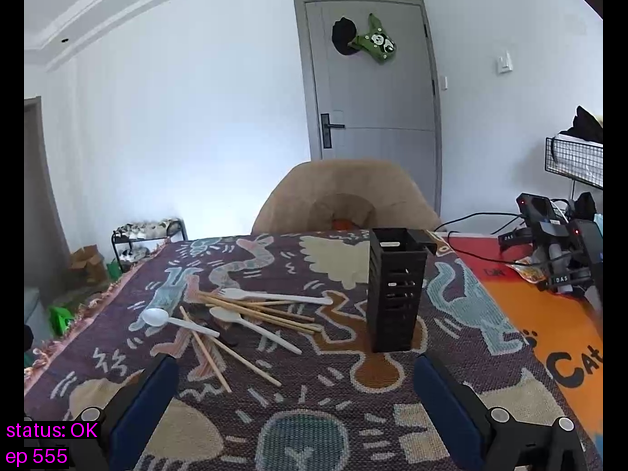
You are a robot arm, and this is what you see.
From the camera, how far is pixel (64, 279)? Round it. 6 feet
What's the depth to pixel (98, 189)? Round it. 6 feet
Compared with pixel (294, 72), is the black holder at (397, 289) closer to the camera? yes
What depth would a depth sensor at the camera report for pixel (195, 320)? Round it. 1 foot
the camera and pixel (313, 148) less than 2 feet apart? no
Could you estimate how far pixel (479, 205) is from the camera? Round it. 4 feet
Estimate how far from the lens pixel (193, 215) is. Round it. 6 feet
